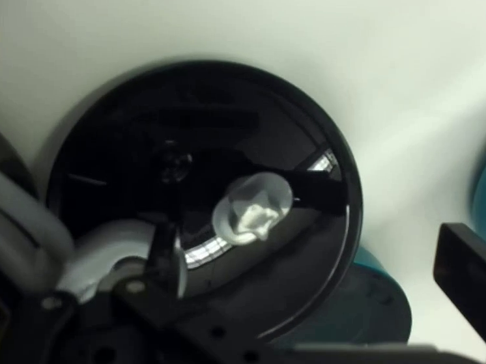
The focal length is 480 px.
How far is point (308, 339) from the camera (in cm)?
22.1
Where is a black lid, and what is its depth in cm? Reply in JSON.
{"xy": [206, 123], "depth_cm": 17.7}
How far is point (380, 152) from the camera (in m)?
0.217
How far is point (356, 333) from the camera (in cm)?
22.7
